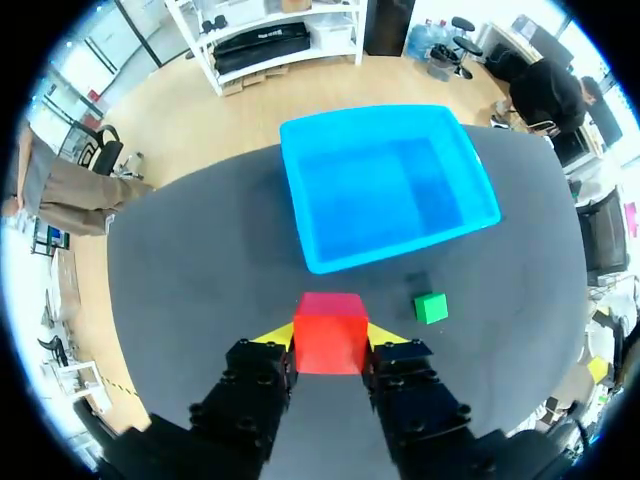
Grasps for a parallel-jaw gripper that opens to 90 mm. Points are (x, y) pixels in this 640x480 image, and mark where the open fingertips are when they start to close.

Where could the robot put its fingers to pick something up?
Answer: [[403, 314], [449, 296]]

